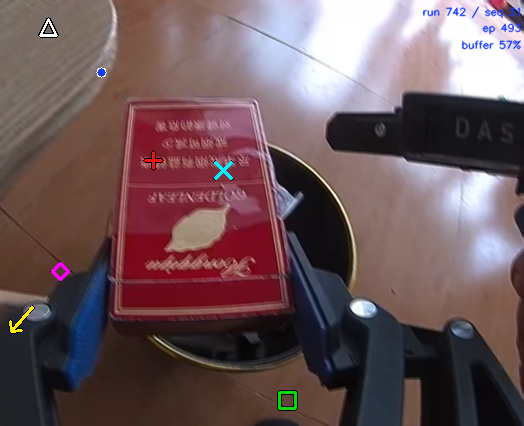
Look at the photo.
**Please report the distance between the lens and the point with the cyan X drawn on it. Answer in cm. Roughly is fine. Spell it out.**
twelve centimetres

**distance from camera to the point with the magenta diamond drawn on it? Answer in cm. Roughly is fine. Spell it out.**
forty-nine centimetres

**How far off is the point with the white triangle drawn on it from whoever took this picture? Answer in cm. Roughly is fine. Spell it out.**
fifteen centimetres

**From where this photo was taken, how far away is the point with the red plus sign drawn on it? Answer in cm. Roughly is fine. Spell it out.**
twelve centimetres

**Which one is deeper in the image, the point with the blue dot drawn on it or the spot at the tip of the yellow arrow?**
the point with the blue dot drawn on it

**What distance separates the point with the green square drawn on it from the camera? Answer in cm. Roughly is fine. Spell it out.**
fifty-one centimetres

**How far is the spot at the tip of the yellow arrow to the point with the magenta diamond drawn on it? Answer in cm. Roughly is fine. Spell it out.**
fifty-one centimetres

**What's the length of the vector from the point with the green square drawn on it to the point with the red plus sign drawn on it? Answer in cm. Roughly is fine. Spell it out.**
fifty-one centimetres

